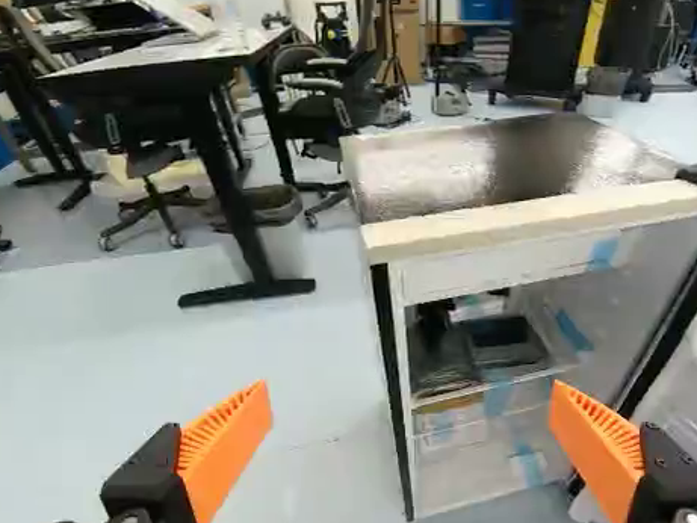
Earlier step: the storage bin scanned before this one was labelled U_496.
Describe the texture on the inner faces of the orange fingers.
Parallel ridges
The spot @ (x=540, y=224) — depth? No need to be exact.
Around 371 millimetres.
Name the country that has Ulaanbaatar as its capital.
Mongolia
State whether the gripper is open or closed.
Open
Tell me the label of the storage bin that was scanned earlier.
The storage bin scanned earlier was labelled U_496.
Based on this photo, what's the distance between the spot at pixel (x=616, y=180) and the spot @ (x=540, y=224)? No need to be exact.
Around 156 millimetres.
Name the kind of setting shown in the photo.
A cluttered lab or workshop
